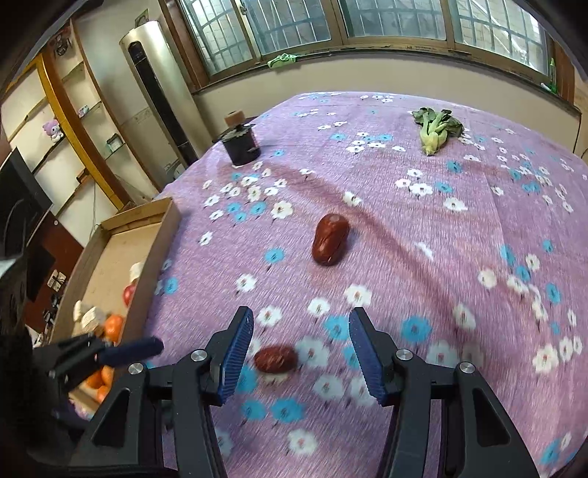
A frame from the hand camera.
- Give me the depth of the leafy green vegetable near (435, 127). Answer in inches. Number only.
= 10.5
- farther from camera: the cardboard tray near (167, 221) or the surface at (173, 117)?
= surface at (173, 117)
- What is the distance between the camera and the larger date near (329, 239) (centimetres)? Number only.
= 18.5
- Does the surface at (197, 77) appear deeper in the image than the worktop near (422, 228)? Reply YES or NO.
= YES.
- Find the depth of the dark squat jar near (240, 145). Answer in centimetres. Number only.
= 33.9
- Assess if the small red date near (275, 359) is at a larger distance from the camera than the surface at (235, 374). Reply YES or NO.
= YES.
